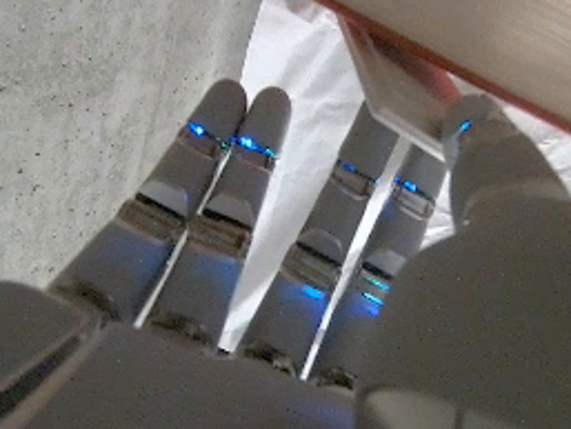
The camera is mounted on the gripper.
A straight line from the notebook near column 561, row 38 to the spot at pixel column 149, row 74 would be 27.3 in long.
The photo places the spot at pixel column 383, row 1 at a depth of 5.9 in.
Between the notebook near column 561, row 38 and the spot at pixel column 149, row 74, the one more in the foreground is the notebook near column 561, row 38.
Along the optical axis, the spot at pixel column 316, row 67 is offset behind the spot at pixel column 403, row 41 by 28.5 in.
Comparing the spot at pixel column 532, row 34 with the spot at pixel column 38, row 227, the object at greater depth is the spot at pixel column 38, row 227.
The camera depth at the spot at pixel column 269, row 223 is 40.8 in.
